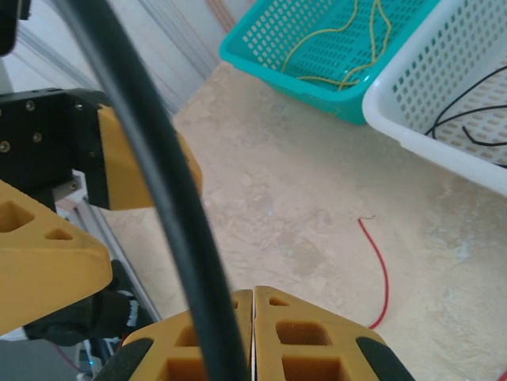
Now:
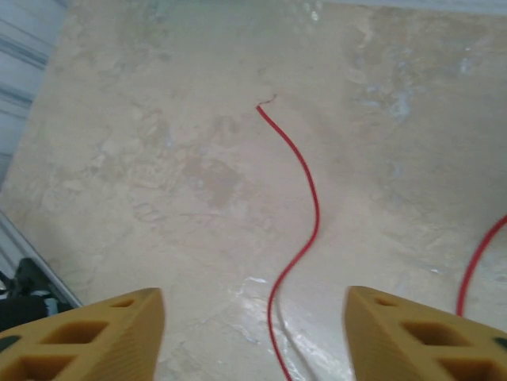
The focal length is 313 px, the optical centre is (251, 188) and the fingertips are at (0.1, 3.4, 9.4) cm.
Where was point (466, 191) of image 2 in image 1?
[501, 329]
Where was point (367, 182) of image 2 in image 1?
[426, 296]
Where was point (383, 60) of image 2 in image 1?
[455, 213]
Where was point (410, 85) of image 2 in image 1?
[472, 238]
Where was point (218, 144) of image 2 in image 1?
[311, 228]
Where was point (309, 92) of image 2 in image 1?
[394, 216]
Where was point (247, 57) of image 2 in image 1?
[349, 173]
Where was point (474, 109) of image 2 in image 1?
out of view
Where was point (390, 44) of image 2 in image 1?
[463, 204]
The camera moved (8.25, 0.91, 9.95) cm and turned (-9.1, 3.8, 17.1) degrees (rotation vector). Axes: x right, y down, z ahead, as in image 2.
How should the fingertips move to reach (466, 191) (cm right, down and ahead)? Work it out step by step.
Same point in image 1: (501, 329)
Lens distortion: small
Corrected for the turn = (501, 329) rotated by (9.1, -3.8, -17.1) degrees = (481, 200)
Disparity in x = 481 - 466 = 15 px
Pixels from centre = 481 - 251 = 230 px
Depth = (focal length * move right - pixels from centre * move ahead) / disparity = (313 * 8.25 - 230 * 9.95) / 15 = (2582.25 - 2288.5) / 15 = 293.75 / 15 = 19.6 cm
Right of the camera = (x - centre x) * depth / focal length = (466 - 251) * 19.6 / 313 = 13.5 cm
Down from the camera = (y - centre y) * depth / focal length = (191 - 188) * 19.6 / 313 = 0.2 cm
From the fingertips = (right, down, depth) - fingertips = (13.5, 0.2, 19.6) - (0.1, 3.4, 9.4) = (13.4, -3.2, 10.2) cm
Between the fingers? no
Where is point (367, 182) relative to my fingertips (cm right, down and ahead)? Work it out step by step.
Same point in image 1: (426, 296)
Lens distortion: small
Corrected for the turn = (426, 296) rotated by (9.1, -3.8, -17.1) degrees = (411, 192)
Disparity in x = 411 - 367 = 44 px
Pixels from centre = 411 - 251 = 160 px
Depth = (focal length * move right - pixels from centre * move ahead) / disparity = (313 * 8.25 - 160 * 9.95) / 44 = (2582.25 - 1592) / 44 = 990.25 / 44 = 22.5 cm
Right of the camera = (x - centre x) * depth / focal length = (367 - 251) * 22.5 / 313 = 8.3 cm
Down from the camera = (y - centre y) * depth / focal length = (182 - 188) * 22.5 / 313 = -0.4 cm
From the fingertips = (right, down, depth) - fingertips = (8.3, -0.4, 22.5) - (0.1, 3.4, 9.4) = (8.2, -3.8, 13.1) cm
Between the fingers? no
